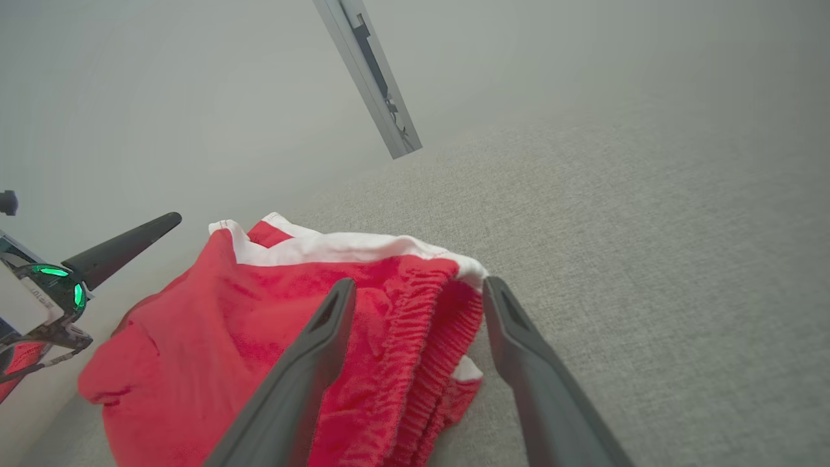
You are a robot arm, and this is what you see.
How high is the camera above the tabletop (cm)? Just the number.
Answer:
12.0
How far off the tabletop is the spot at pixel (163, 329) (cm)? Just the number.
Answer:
3.4
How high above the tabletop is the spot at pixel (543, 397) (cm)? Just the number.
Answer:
5.1
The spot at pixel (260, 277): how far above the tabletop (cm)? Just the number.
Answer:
2.9
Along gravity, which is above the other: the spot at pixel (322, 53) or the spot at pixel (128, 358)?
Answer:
spot at pixel (322, 53)
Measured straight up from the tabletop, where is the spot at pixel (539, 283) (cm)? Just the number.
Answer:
0.0
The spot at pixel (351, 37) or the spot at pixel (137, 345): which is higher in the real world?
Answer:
spot at pixel (351, 37)
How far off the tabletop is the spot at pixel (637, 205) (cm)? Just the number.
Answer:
0.0
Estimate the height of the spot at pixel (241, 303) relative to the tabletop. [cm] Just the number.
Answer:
2.5
